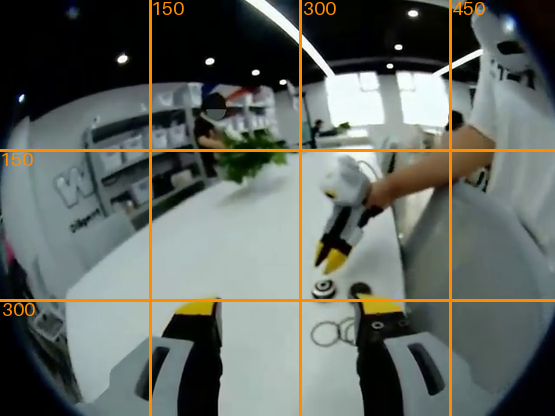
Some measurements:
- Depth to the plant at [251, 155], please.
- about 0.816 meters
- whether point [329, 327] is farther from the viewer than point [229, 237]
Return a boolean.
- false
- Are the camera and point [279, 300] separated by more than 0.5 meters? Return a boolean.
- false
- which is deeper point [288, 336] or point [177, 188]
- point [177, 188]
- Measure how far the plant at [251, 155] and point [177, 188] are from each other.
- about 1.761 meters
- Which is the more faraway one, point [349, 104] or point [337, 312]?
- point [349, 104]
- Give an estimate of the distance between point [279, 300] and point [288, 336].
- about 0.080 meters
